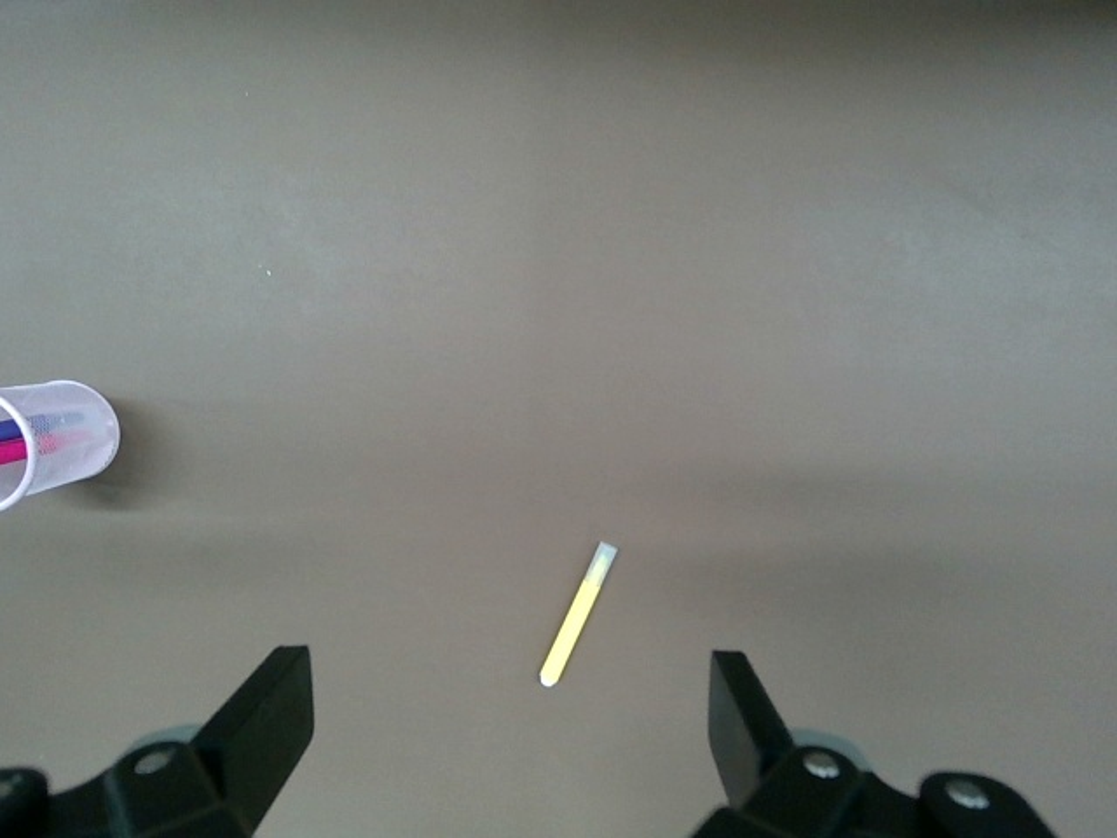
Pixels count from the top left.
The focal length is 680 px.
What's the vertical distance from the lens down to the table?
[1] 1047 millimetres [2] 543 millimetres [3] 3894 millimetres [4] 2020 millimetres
2
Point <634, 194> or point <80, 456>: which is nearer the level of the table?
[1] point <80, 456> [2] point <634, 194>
2
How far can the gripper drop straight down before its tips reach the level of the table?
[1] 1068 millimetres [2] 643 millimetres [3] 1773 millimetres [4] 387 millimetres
4
